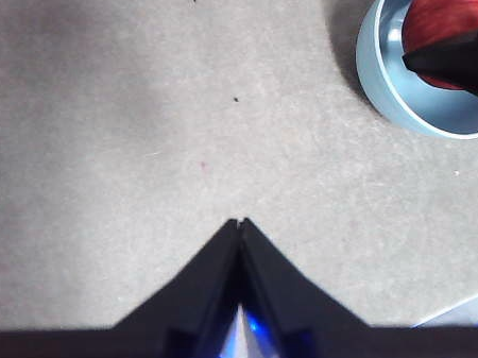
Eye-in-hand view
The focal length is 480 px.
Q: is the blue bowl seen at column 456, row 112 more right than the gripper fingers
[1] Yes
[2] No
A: [1]
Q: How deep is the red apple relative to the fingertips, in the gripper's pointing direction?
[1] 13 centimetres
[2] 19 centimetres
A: [2]
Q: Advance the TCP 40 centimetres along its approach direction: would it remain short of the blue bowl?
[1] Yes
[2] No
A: [2]
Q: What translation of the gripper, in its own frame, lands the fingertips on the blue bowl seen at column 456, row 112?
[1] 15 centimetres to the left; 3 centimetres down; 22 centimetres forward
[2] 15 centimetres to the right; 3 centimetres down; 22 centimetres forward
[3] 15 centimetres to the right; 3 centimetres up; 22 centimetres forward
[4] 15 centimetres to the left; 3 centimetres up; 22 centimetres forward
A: [2]
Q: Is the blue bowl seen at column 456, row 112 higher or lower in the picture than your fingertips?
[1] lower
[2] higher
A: [2]
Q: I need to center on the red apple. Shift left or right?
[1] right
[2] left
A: [1]
